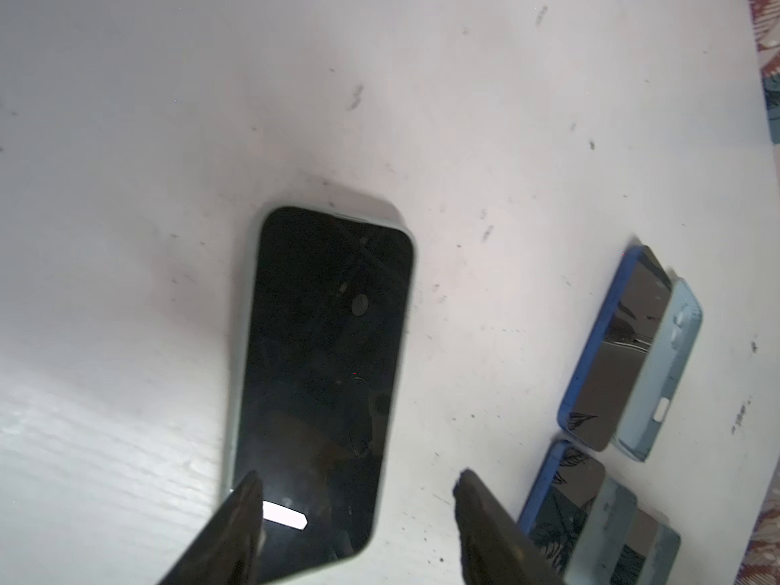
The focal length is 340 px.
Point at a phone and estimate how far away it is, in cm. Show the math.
Location: (311, 410)
Edges: (287, 576), (340, 214)
Apparent size = √((340 − 287)² + (576 − 214)²) = 366 px
Real size ≈ 15.1 cm
Depth = focal length × real size / apparent size = 340 × 15.1 / 366 = 14.0 cm
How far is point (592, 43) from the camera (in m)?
0.21
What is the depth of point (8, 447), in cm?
10.2
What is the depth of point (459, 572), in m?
0.22
